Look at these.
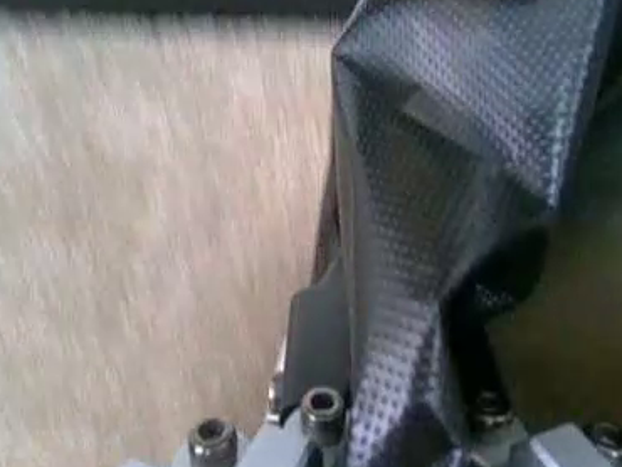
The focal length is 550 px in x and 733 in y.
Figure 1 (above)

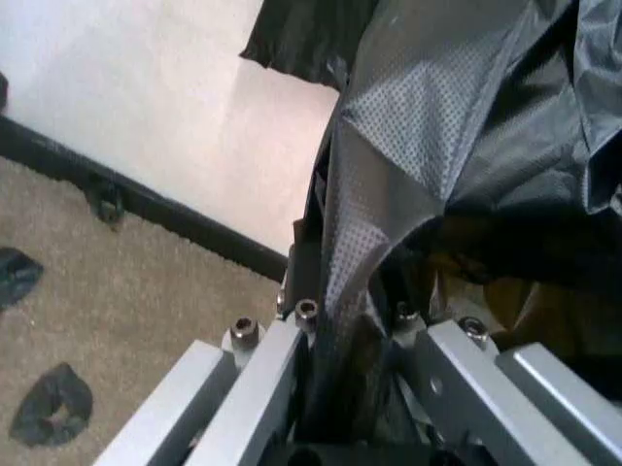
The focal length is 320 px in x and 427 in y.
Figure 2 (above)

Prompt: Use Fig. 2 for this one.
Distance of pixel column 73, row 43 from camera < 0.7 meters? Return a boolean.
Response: true

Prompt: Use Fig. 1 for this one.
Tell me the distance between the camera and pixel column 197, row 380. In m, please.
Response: Along the camera's viewing axis, pixel column 197, row 380 is 0.354 meters out.

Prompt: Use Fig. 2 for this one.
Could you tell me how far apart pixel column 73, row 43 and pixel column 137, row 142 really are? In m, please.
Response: distance from pixel column 73, row 43 to pixel column 137, row 142 is roughly 0.101 meters

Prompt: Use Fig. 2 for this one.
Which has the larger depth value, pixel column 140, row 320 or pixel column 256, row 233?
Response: Of pixel column 140, row 320 and pixel column 256, row 233, the camera is farther from pixel column 256, row 233.

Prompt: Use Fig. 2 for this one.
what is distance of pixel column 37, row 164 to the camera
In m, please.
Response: Pixel column 37, row 164 appears at a camera distance of 0.405 meters.

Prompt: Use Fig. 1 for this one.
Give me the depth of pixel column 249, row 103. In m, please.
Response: From the lens, pixel column 249, row 103 is about 0.437 meters away.

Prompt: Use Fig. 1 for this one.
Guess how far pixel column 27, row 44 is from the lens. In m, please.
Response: The camera sees pixel column 27, row 44 at a depth of 0.419 meters.

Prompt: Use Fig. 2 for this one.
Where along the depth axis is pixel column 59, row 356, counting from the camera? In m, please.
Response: From the lens, pixel column 59, row 356 is about 0.351 meters away.

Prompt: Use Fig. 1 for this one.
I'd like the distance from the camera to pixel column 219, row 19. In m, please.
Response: From where the picture was taken, pixel column 219, row 19 is about 0.445 meters away.

